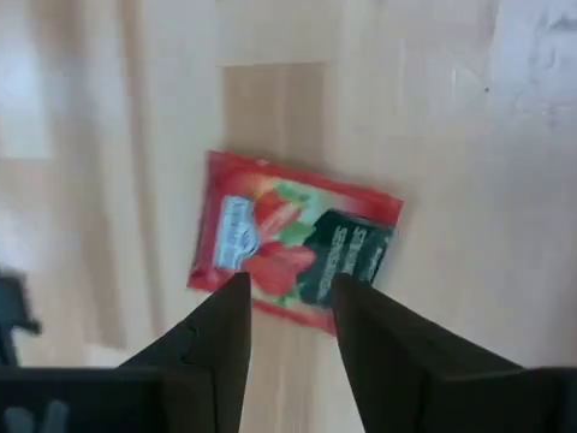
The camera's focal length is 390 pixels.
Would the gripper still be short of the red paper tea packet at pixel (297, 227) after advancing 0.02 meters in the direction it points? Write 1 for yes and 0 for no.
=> 1
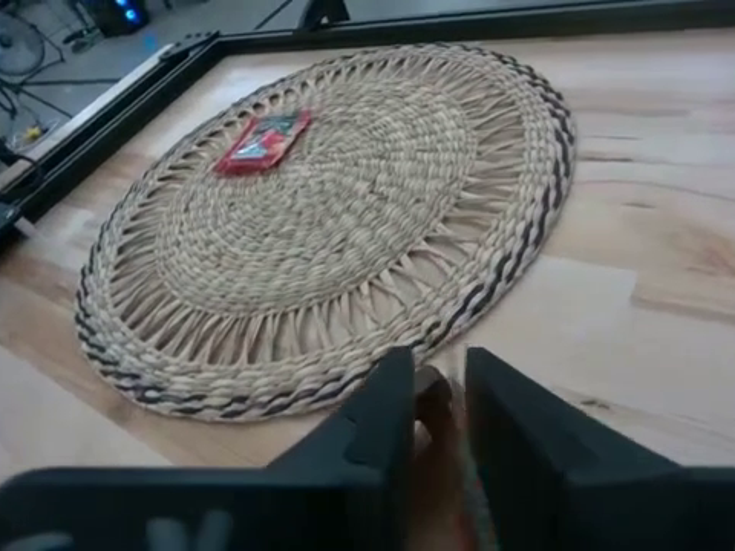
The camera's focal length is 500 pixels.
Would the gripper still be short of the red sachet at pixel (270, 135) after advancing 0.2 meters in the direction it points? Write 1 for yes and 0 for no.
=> 1
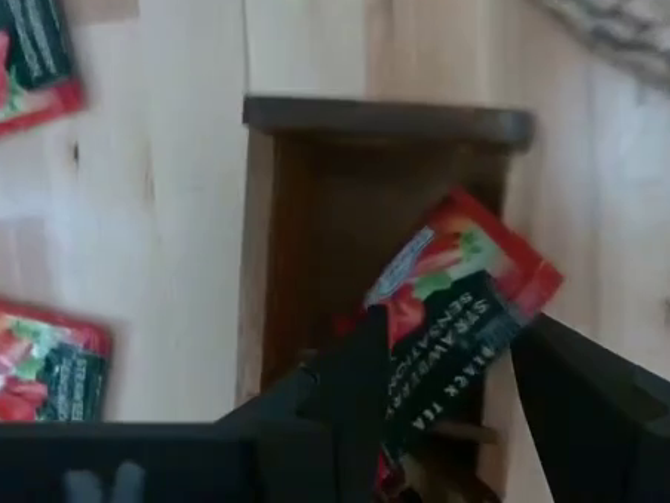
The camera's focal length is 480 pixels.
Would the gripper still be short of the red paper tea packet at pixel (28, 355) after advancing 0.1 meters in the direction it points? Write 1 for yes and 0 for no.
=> 0
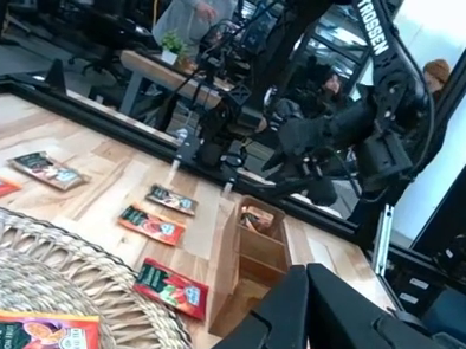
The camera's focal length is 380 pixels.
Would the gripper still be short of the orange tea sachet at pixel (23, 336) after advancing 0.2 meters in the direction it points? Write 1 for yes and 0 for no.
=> 0
